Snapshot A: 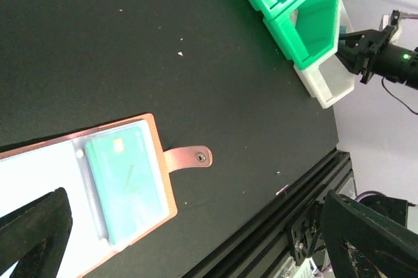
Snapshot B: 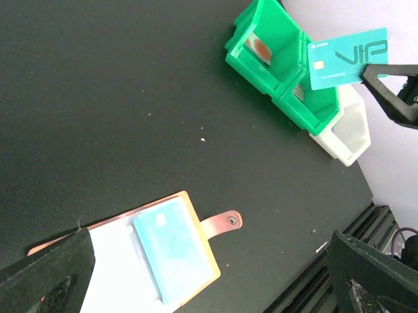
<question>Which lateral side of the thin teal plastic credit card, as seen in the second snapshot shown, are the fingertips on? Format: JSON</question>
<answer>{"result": "left"}</answer>
